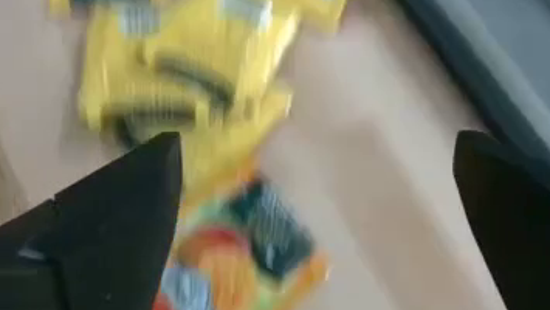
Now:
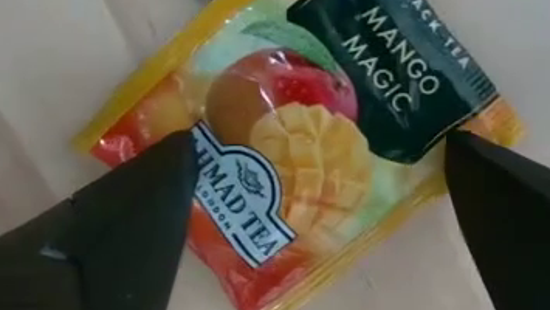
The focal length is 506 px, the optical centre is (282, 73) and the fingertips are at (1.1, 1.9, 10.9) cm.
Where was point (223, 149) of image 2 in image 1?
[183, 271]
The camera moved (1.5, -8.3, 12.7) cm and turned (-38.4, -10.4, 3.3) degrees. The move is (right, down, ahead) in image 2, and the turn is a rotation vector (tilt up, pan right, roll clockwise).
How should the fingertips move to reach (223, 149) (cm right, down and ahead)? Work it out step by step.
Same point in image 1: (183, 271)
Lens distortion: small
With the camera's turn undone = (183, 271) rotated by (38.4, 10.4, -3.3) degrees = (282, -81)
Parallax in y = -81 − 149 = -230 px
Pixels from centre = -81 − 73 = -154 px
Depth = (focal length × move down − pixels from centre × move ahead) ÷ parallax = (506 × (-8.3) − (-154) × 12.7) ÷ (-230) = (-4199.8 − (-1955.8)) ÷ (-230) = -2244 ÷ (-230) = 9.8 cm
Right of the camera = (x − centre x) × depth ÷ focal length = (223 − 282) × 9.8 ÷ 506 = -1.1 cm
Down from the camera = (y − centre y) × depth ÷ focal length = (149 − 73) × 9.8 ÷ 506 = 1.5 cm
Offset = (right, down, depth) − fingertips = (-1.1, 1.5, 9.8) − (1.1, 1.9, 10.9) = (-2.2, -0.4, -1.1) cm
Between the fingers? maybe
